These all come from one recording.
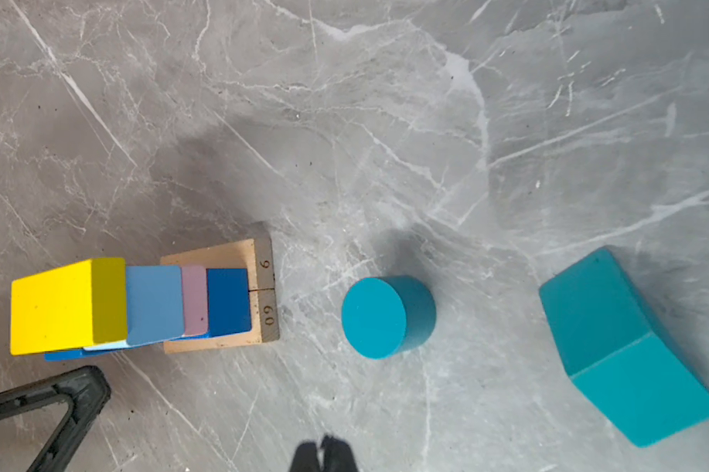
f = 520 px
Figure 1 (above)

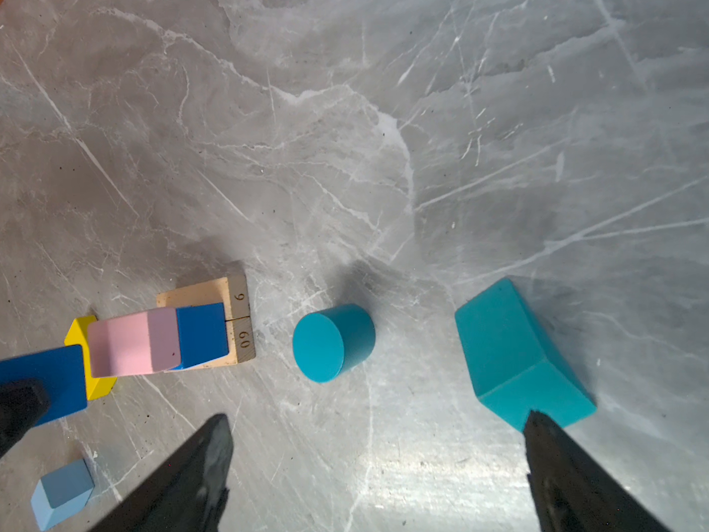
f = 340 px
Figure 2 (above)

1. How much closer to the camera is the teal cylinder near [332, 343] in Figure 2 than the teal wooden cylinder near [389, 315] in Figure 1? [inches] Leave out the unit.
2.1
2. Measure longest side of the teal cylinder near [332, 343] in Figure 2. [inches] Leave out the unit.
1.6
